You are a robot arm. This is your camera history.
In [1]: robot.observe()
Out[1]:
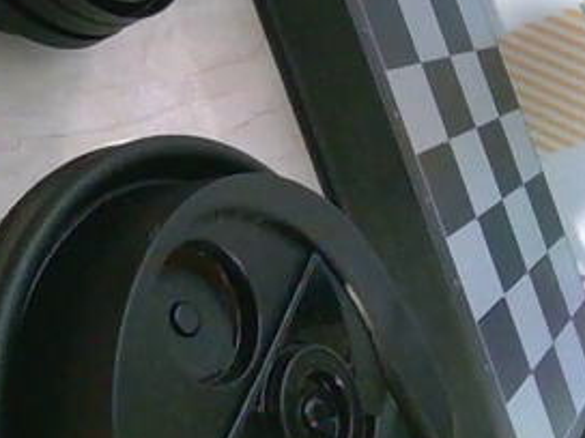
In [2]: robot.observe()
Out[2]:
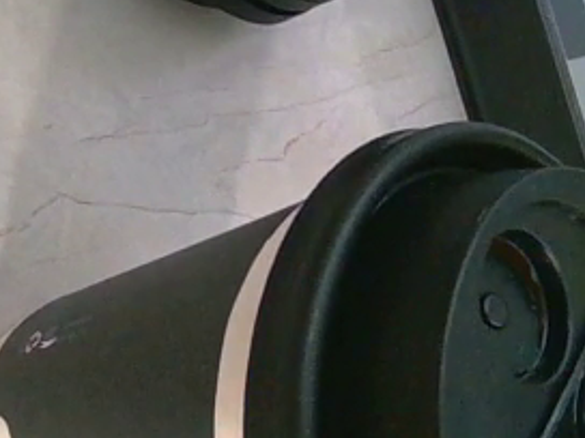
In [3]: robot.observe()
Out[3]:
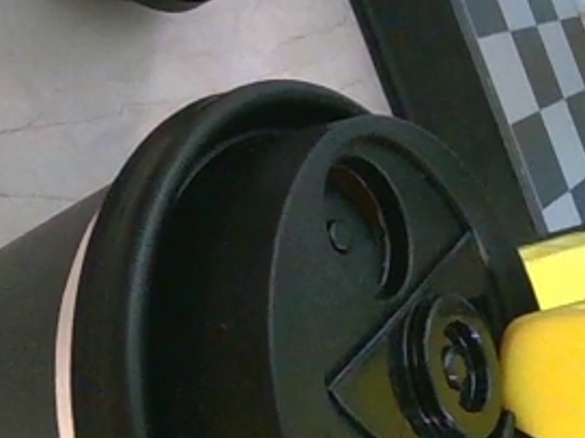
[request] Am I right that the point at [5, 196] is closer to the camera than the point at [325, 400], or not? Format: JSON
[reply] {"answer": false}
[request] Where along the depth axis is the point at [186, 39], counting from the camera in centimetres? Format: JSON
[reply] {"answer_cm": 28.2}
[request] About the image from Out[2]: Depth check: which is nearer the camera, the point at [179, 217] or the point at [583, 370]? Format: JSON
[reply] {"answer": "point at [583, 370]"}
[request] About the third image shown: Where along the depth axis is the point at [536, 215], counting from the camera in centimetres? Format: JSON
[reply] {"answer_cm": 36.8}
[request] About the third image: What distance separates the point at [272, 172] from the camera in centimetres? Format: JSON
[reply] {"answer_cm": 10.2}
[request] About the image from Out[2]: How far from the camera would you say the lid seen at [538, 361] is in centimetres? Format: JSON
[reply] {"answer_cm": 11.2}
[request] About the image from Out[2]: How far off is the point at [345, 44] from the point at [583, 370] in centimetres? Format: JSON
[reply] {"answer_cm": 21.8}
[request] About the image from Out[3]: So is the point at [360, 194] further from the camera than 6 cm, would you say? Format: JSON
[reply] {"answer": true}
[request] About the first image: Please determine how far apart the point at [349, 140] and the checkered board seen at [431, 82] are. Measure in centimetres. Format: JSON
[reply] {"answer_cm": 6.4}
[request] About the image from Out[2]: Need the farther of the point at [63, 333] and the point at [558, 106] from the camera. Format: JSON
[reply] {"answer": "point at [558, 106]"}
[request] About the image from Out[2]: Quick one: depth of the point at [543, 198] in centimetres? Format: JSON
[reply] {"answer_cm": 11.5}
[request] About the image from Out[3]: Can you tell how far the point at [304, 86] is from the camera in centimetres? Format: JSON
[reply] {"answer_cm": 12.3}
